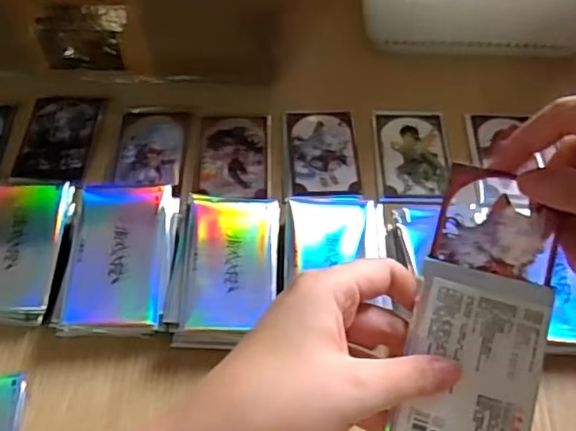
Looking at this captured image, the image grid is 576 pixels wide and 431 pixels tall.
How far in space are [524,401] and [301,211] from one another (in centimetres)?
20.5

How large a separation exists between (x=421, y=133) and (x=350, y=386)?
311 mm

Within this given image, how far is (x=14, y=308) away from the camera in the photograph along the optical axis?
39.5 cm

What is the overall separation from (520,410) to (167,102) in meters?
0.375

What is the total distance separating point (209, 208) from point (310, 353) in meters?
0.195

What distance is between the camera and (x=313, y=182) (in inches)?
18.41

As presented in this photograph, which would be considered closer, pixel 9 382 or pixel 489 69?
pixel 9 382

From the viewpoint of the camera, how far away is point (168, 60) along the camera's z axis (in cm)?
50.9

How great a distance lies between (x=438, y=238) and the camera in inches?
11.20

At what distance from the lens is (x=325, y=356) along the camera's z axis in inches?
9.35

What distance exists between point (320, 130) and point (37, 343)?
0.265 meters

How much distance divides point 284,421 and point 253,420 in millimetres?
11

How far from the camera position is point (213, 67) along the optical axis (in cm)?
52.0

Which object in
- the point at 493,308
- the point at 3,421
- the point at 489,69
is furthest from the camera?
the point at 489,69

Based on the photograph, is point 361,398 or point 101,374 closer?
point 361,398

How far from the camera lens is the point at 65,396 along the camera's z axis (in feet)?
1.229

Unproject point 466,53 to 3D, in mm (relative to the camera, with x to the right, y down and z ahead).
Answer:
(171, -156, 581)

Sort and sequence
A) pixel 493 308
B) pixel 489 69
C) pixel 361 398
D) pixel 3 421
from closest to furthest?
pixel 361 398 → pixel 493 308 → pixel 3 421 → pixel 489 69

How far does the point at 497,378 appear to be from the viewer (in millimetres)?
266

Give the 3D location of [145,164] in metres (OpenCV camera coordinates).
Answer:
(-0.112, -0.040, 0.477)

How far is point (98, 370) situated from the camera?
384 millimetres

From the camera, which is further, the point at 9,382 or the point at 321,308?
the point at 9,382

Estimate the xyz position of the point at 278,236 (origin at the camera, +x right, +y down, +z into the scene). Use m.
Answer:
(-0.006, 0.014, 0.410)
